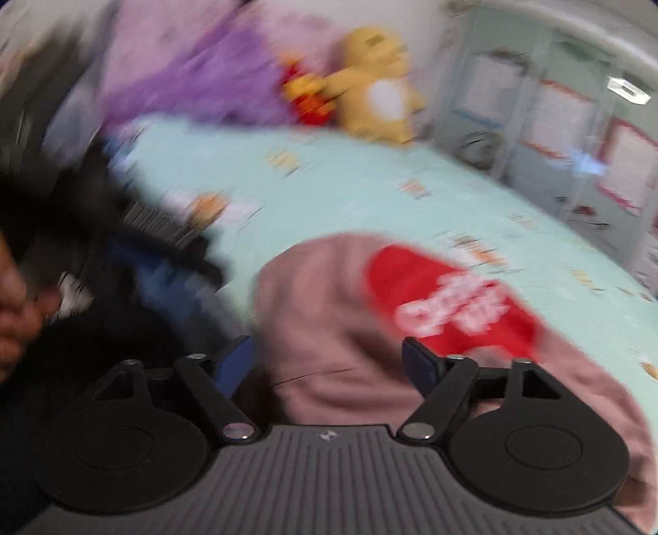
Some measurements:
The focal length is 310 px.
Which has the larger depth value, the pink garment @ (321,312) or pixel (281,97)?
pixel (281,97)
What's the depth to pixel (297,90), in cm?
approximately 102.7 cm
Pixel (402,163) is how far from the camera, in cm?
approximately 105.0 cm
What's the z-distance of pixel (312,293) from the camera, in cm?
approximately 27.9 cm
Find the depth of pixel (256,166). Report lengths in cm.
approximately 60.7 cm
What's the range from the camera to pixel (346,345), in cm?
approximately 24.5 cm
